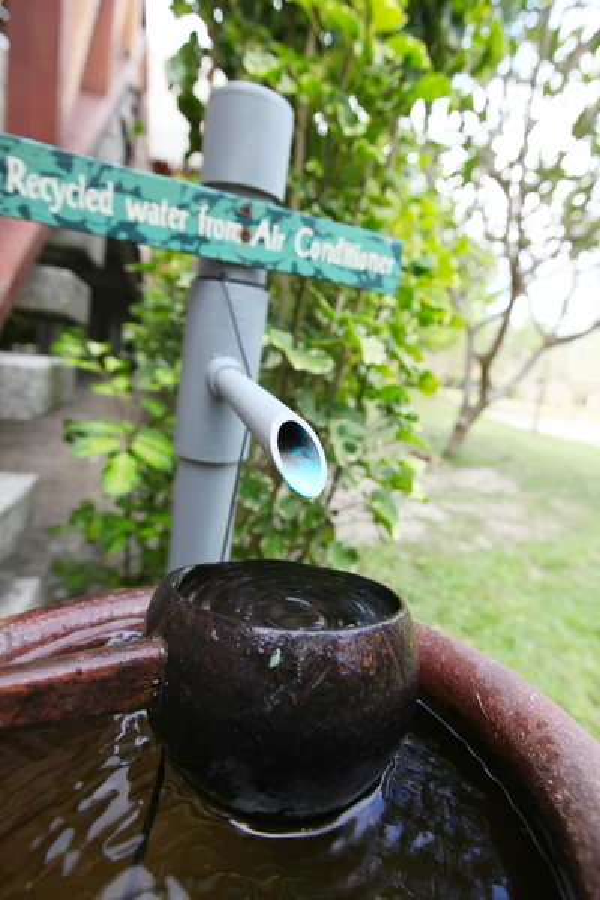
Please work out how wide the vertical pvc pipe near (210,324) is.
Approximately 6.2 cm.
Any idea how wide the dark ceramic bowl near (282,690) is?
Approximately 13.3 cm.
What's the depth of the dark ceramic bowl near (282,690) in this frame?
Approximately 33.3 cm.
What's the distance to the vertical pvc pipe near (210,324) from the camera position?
Approximately 56.3 cm.
